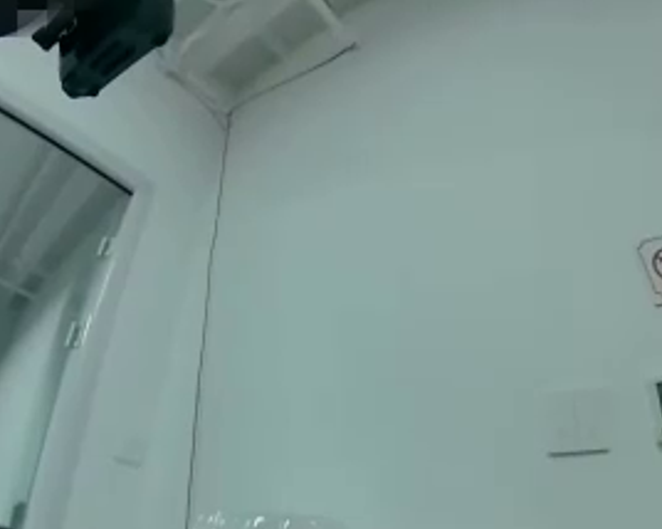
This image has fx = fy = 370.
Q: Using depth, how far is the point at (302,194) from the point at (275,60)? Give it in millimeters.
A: 1263 mm or so.
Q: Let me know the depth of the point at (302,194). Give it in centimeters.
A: Around 115.7 cm.
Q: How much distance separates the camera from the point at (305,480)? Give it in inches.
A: About 24.5 in.
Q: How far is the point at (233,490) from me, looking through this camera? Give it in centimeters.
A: About 67.6 cm.
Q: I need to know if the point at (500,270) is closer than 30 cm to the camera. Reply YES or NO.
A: NO
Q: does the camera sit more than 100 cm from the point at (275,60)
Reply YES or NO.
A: YES
